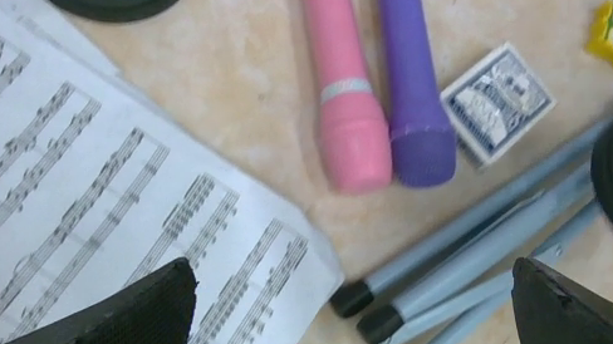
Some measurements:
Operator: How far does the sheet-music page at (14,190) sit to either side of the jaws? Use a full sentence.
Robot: Seen from the wrist camera, the sheet-music page at (14,190) is offset from the fingertips by 20.2 cm left.
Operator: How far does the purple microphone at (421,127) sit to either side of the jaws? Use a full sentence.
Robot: Seen from the wrist camera, the purple microphone at (421,127) is offset from the fingertips by 4.4 cm right.
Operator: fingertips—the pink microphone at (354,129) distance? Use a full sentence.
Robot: From the end effector fingertips to the pink microphone at (354,129) it is 20.8 cm.
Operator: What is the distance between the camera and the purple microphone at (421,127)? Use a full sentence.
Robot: The distance from the camera to the purple microphone at (421,127) is 35.7 cm.
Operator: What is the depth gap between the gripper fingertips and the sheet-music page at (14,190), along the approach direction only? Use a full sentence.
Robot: The forward distance from the fingertips along the gripper's axis to the sheet-music page at (14,190) is 13.0 cm.
